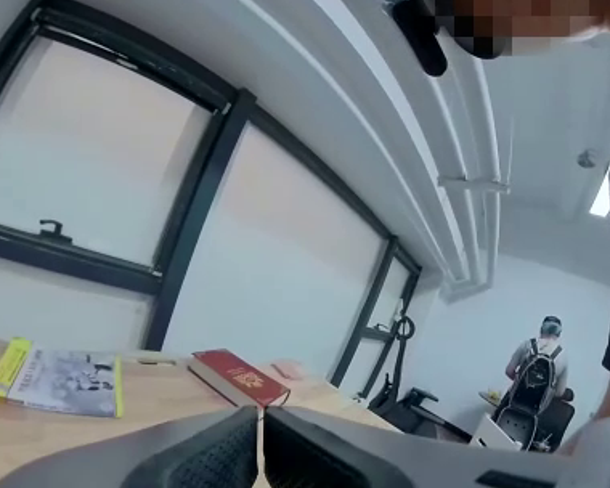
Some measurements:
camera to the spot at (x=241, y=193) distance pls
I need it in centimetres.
115 centimeters
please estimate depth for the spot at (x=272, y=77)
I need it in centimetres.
92 centimeters
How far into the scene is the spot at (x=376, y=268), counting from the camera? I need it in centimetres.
224 centimeters
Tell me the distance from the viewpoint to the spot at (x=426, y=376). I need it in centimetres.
287 centimeters
